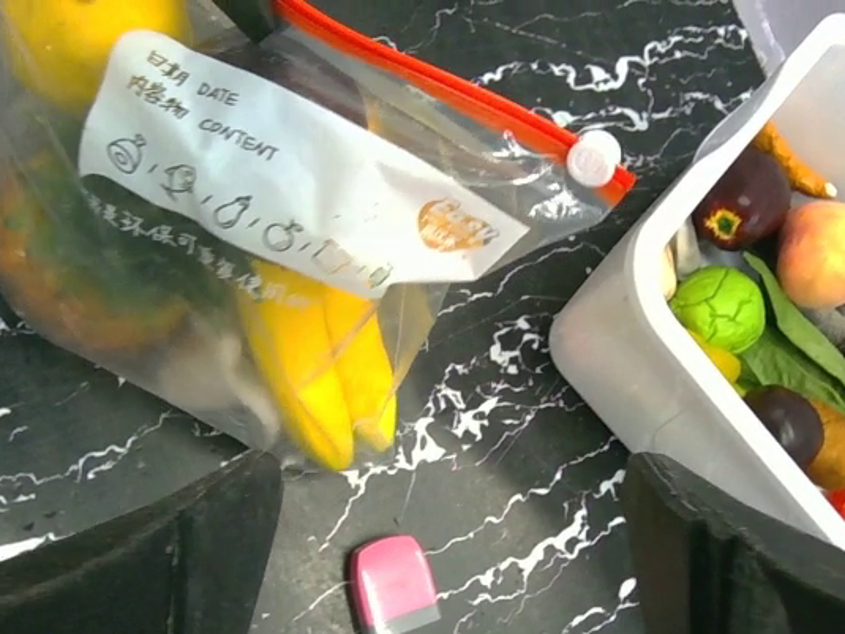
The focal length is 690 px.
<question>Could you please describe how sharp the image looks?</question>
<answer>Slightly soft and grainy, but mostly clear</answer>
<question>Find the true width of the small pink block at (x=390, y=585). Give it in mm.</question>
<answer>47 mm.</answer>
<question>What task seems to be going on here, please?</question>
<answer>Possibly sorting or packing produce-like items</answer>
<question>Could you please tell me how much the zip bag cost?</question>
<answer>I'm sorry, but the photo can't show what the bag cost.</answer>
